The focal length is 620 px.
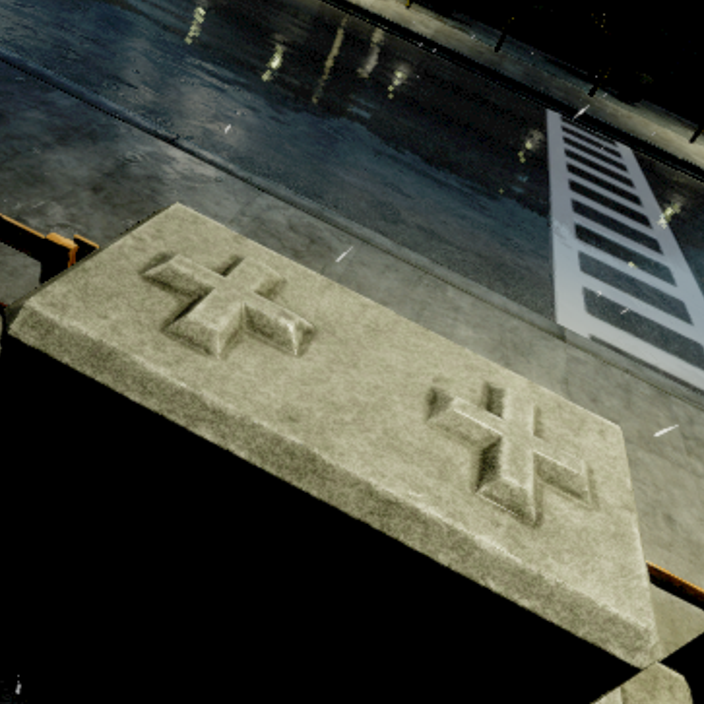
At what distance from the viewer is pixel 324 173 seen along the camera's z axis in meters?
8.77

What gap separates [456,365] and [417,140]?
10388 millimetres

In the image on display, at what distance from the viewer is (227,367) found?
5.75 feet

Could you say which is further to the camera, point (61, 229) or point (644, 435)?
point (644, 435)

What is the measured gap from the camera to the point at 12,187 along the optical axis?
5130 millimetres

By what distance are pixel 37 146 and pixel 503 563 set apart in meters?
5.96

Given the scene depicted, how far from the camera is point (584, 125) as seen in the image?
19.8 metres

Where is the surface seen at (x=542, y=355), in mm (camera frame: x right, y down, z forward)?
(1936, 29, 6578)

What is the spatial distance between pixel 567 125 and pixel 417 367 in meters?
19.0

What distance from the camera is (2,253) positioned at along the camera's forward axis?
446 centimetres

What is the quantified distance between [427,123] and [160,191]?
27.5 feet

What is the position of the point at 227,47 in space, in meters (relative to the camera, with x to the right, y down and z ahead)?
(-2.44, -5.92, 11.72)

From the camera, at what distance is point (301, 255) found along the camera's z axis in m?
6.20

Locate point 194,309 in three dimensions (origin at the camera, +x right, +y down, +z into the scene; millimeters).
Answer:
(-470, -128, 1802)

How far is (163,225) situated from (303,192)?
19.8ft

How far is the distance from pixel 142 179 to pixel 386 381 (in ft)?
16.5

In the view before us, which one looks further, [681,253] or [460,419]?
[681,253]

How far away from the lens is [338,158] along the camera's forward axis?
372 inches

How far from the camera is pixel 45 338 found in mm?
1617

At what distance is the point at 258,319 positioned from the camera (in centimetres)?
193

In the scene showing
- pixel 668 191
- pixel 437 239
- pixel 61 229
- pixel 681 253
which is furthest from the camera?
pixel 668 191

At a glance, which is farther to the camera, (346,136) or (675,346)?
(346,136)

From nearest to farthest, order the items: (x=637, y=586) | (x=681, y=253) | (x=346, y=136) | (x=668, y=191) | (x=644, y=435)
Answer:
(x=637, y=586)
(x=644, y=435)
(x=346, y=136)
(x=681, y=253)
(x=668, y=191)
